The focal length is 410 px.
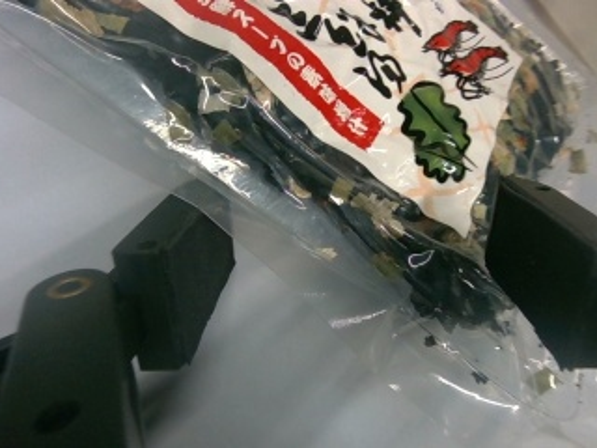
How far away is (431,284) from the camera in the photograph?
3.69 inches

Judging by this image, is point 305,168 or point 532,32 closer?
point 305,168

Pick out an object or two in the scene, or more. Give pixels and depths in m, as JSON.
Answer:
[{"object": "bag", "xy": [398, 111], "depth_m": 0.115}]

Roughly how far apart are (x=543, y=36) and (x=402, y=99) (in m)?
0.120

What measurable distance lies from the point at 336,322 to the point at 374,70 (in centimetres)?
7.3

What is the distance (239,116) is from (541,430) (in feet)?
0.417

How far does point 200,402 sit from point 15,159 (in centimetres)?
6.7

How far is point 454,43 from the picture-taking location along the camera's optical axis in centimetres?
13.8

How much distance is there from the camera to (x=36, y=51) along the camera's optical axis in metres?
0.092

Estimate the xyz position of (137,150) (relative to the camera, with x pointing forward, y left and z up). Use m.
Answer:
(0.104, 0.039, 0.018)

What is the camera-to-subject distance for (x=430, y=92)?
0.405ft

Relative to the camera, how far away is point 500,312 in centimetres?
9.8

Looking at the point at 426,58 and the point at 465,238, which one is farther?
the point at 426,58

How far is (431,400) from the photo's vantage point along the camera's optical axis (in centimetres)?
10.8

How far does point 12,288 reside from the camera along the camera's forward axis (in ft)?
0.283

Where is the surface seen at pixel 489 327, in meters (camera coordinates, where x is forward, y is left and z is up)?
(0.097, -0.048, -0.026)

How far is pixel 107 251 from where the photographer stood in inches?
3.72

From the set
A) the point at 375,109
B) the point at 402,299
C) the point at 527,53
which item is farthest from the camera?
the point at 527,53
